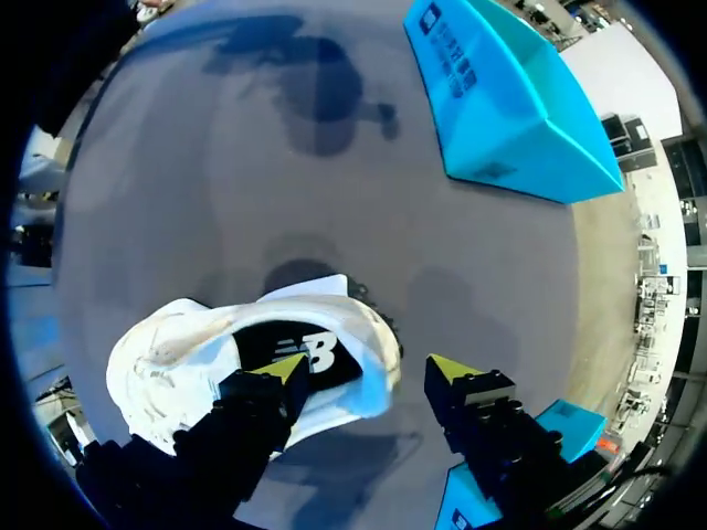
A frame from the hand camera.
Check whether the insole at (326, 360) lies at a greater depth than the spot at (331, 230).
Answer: Nope
